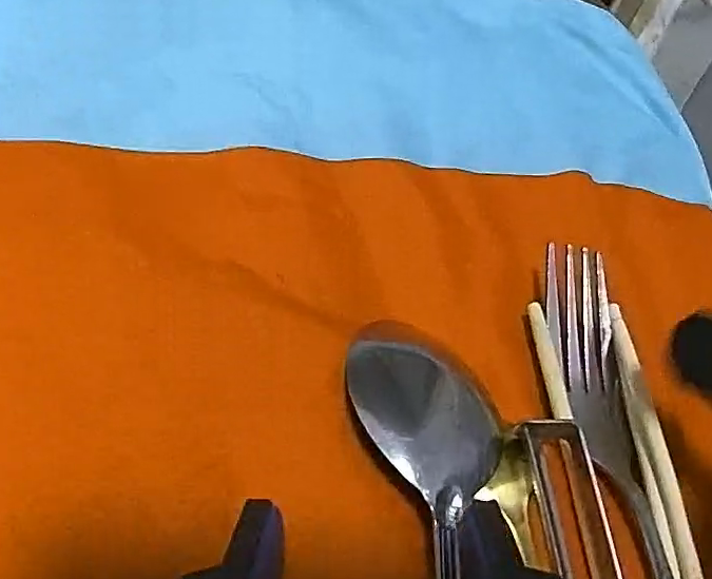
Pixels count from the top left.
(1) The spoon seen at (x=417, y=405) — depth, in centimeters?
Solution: Around 14.2 centimeters.
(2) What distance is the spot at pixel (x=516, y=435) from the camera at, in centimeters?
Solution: Around 14.5 centimeters.
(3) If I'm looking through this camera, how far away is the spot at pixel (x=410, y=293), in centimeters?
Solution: Around 17.0 centimeters.
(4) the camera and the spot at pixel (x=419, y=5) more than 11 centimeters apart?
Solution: Yes.
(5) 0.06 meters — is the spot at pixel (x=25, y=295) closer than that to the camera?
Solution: No.
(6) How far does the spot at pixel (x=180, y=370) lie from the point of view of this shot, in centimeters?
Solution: Around 13.8 centimeters.
